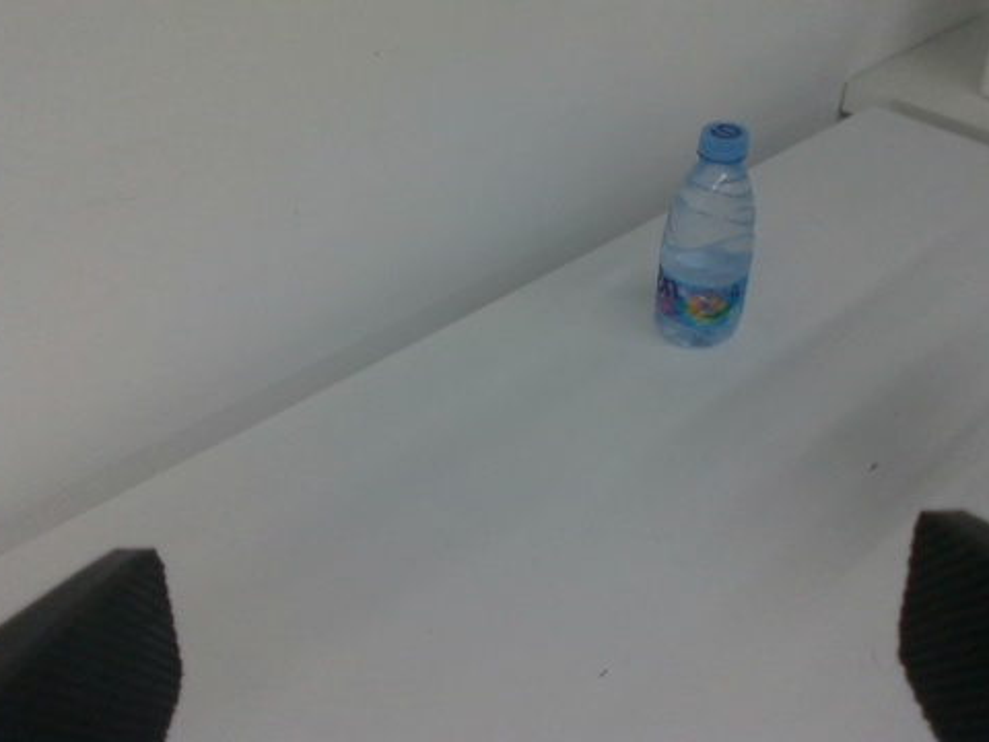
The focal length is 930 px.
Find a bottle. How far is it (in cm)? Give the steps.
Pixel: (705, 238)
Opposite edges: (693, 346), (725, 122)
Size in pixels = √((725 - 693)² + (346 - 122)²) = 226 px
Physical size ≈ 16.7 cm
Distance from the camera = focal length · physical size / size in pixels = 930 · 16.7 / 226 = 68.7 cm
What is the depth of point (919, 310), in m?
0.726
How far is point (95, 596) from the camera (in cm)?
10.0
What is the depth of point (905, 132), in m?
0.936
